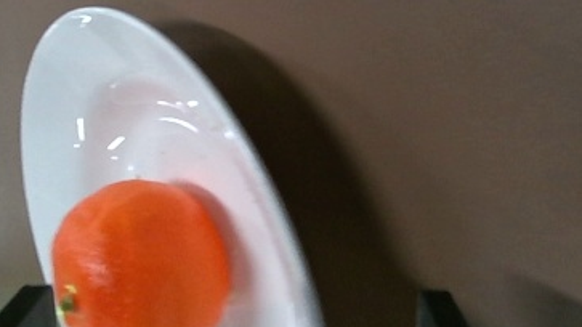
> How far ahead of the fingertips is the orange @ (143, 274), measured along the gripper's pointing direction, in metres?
0.052 m
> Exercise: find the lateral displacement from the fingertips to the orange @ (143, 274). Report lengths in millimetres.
38 mm left
